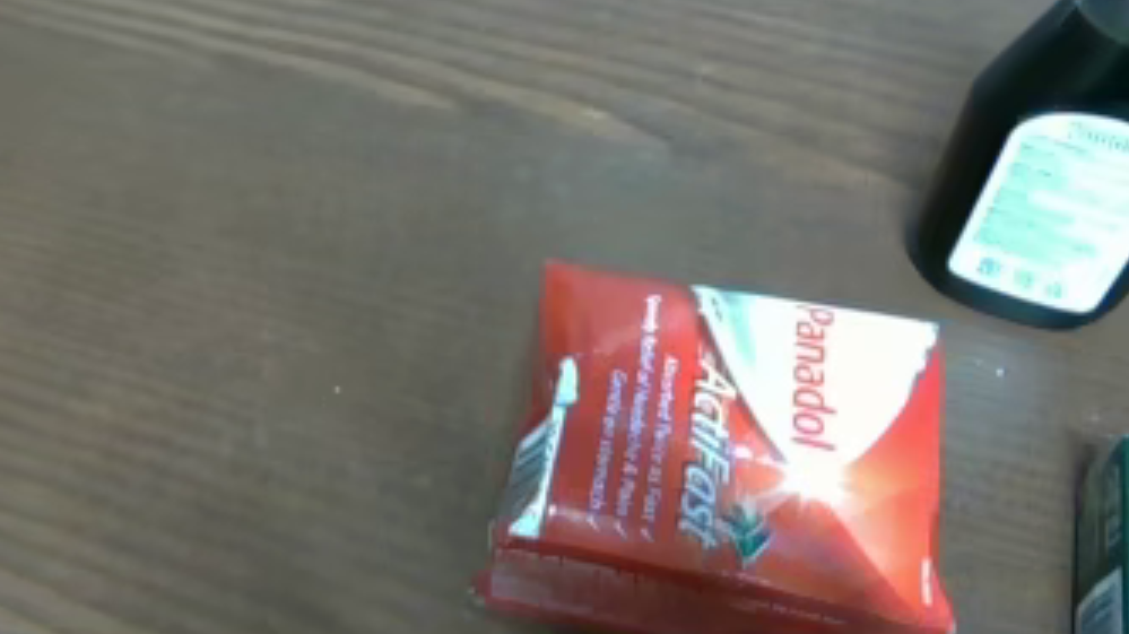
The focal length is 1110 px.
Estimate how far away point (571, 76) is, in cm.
32.9
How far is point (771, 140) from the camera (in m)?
0.31
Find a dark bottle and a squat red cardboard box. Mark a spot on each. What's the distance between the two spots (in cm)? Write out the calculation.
Dark bottle: at (1083, 154), depth: about 23.1 cm
Squat red cardboard box: at (713, 527), depth: about 20.0 cm
Gap across the image: about 11.1 cm
Depth gap = 23.1 - 20.0 = 3.1 cm
Total distance = sqrt(gap across the image^2 + depth gap^2) = sqrt(11.1^2 + 3.1^2) = 11.5 cm
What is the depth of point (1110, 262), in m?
0.25
